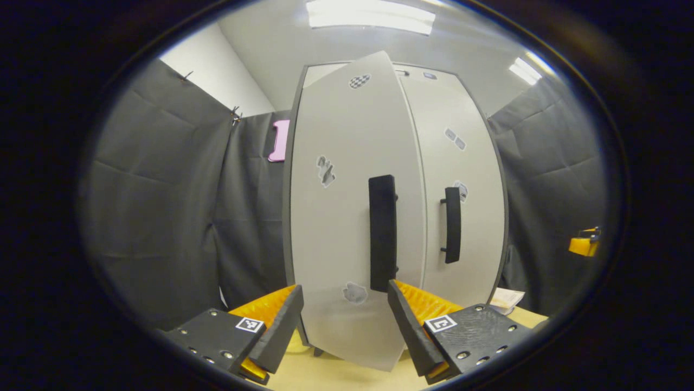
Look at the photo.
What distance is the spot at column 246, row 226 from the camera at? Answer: Approximately 39.3 inches.
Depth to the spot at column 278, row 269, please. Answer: It's 38.0 inches away.
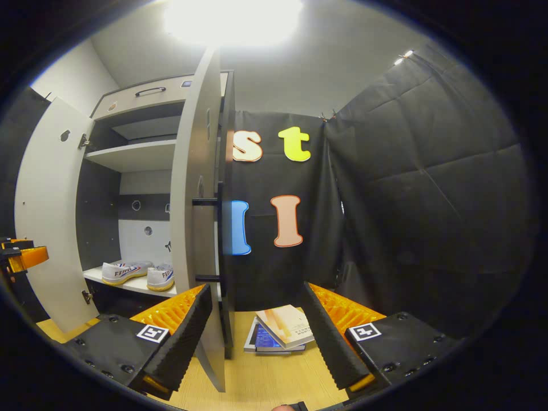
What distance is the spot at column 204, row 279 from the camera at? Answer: Approximately 6.8 inches.
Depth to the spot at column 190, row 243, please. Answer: It's 6.5 inches away.
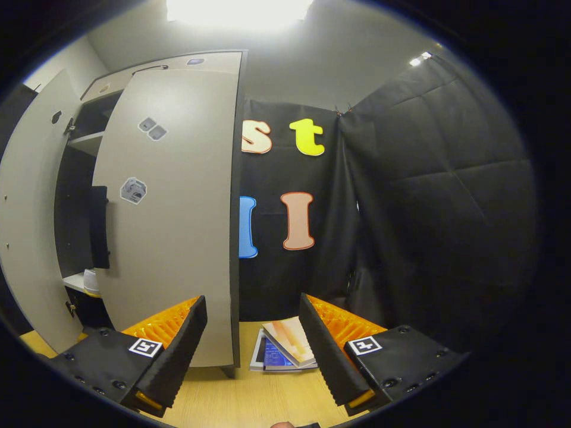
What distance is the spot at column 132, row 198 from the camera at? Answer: Approximately 9.7 inches.
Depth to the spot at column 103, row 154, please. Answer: It's 8.6 inches away.
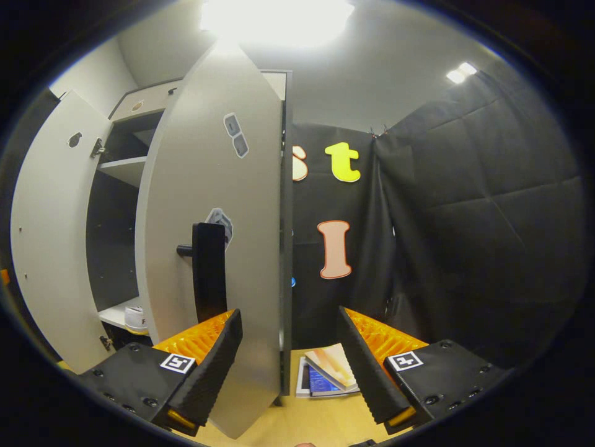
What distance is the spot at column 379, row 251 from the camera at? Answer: Approximately 38.2 inches.
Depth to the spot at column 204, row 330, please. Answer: It's 3.9 inches away.
